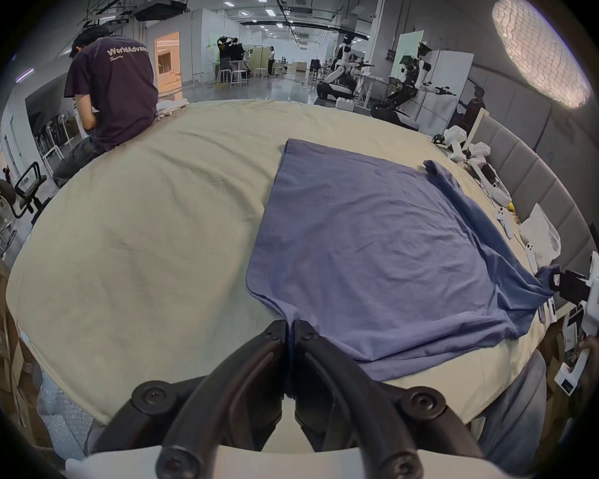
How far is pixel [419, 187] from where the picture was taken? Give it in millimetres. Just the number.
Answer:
396
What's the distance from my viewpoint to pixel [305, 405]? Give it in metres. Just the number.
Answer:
0.072
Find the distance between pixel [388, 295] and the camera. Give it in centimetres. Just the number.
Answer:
21.0
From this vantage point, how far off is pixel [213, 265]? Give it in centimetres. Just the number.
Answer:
20.3
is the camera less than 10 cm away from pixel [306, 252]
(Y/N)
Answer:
N
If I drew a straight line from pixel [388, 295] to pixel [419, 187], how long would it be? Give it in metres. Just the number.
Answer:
0.331
